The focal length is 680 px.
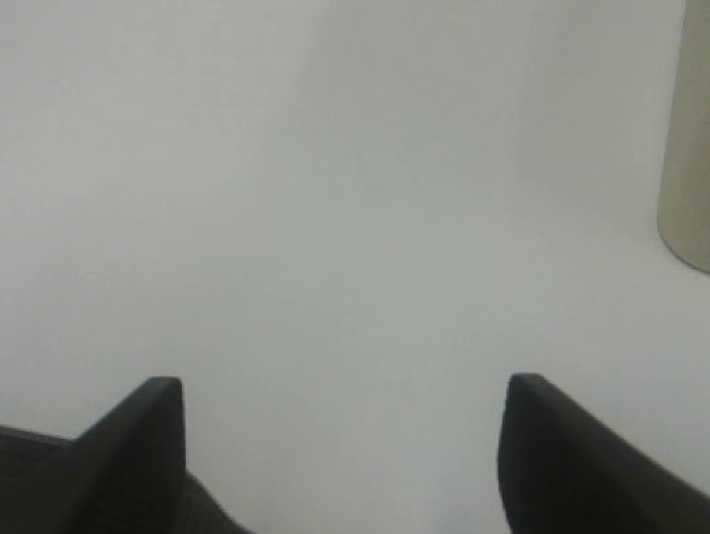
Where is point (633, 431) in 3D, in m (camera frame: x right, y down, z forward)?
(0.136, 0.080, 0.342)

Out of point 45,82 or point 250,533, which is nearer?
point 250,533

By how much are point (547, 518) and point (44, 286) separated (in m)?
0.337

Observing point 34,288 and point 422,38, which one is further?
point 422,38

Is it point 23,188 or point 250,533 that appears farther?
point 23,188

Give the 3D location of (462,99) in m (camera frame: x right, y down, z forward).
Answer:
(0.071, -0.110, 0.447)

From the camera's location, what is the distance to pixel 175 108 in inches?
17.26

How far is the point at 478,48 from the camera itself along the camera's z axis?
0.471 meters

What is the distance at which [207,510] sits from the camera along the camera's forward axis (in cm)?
32.2

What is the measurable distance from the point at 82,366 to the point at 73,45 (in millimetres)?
239

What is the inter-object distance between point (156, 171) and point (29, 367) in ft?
0.441

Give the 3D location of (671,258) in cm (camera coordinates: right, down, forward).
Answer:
(17.9, -0.5, 39.1)

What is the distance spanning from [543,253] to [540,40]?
175 millimetres

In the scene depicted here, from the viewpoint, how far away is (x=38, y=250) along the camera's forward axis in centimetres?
38.3

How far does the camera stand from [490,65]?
18.24 inches

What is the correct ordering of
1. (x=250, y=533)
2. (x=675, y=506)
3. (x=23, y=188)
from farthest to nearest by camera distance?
(x=23, y=188)
(x=250, y=533)
(x=675, y=506)

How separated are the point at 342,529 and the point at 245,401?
7.7cm

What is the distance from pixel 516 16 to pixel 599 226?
0.180 metres

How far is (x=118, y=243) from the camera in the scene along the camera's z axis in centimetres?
38.6

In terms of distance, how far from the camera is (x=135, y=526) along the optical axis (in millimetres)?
95

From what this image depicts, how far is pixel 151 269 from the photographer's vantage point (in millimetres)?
379

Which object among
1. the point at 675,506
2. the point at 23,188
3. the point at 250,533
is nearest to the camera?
the point at 675,506

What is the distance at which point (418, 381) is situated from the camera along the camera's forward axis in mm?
351
